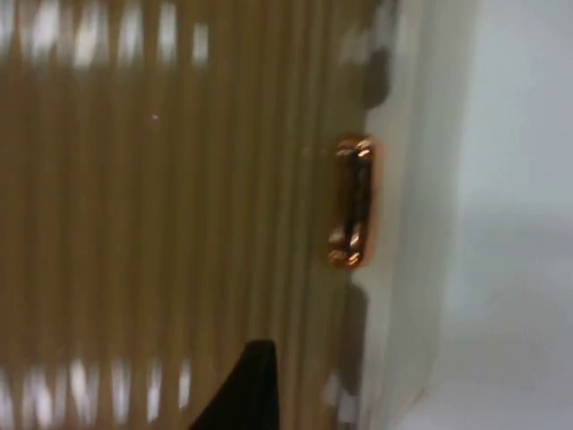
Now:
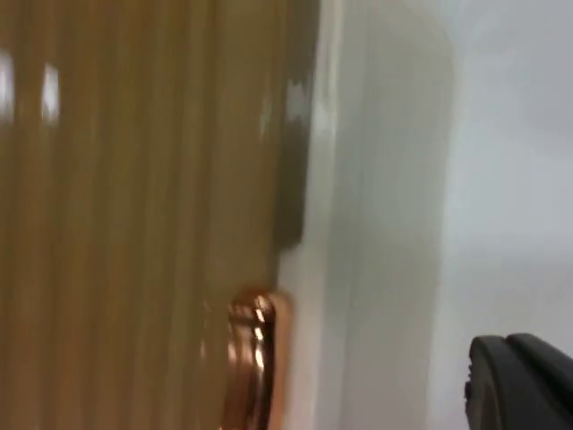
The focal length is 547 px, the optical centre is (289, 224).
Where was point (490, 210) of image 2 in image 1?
[497, 94]
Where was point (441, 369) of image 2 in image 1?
[454, 234]
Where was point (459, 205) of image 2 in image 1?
[470, 92]
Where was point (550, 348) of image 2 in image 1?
on the gripper
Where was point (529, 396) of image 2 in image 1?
on the gripper
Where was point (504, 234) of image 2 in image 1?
[509, 114]
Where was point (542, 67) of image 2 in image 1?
out of view
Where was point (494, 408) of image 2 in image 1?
on the gripper
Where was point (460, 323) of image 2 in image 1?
[470, 194]
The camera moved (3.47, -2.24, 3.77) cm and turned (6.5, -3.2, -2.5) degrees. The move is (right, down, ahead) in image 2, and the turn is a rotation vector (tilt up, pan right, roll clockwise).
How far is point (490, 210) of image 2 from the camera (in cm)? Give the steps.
Same point in image 1: (497, 94)
Lens distortion: small
Without the rotation = (497, 94) rotated by (-6.5, 3.2, 2.5) degrees = (533, 166)
Parallax in y = 166 − 210 = -44 px
Pixels from centre = 166 − 224 = -58 px
Depth = (focal length × move down − pixels from centre × move ahead) ÷ parallax = (547 × (-2.24) − (-58) × 3.77) ÷ (-44) = (-1225.28 − (-218.66)) ÷ (-44) = -1006.62 ÷ (-44) = 22.9 cm
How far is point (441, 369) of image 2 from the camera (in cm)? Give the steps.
Same point in image 1: (454, 234)
Lens distortion: small
Without the rotation = (454, 234) rotated by (-6.5, 3.2, 2.5) degrees = (488, 305)
Parallax in y = 305 − 369 = -64 px
Pixels from centre = 305 − 224 = 81 px
Depth = (focal length × move down − pixels from centre × move ahead) ÷ parallax = (547 × (-2.24) − 81 × 3.77) ÷ (-64) = (-1225.28 − 305.37) ÷ (-64) = -1530.65 ÷ (-64) = 23.9 cm
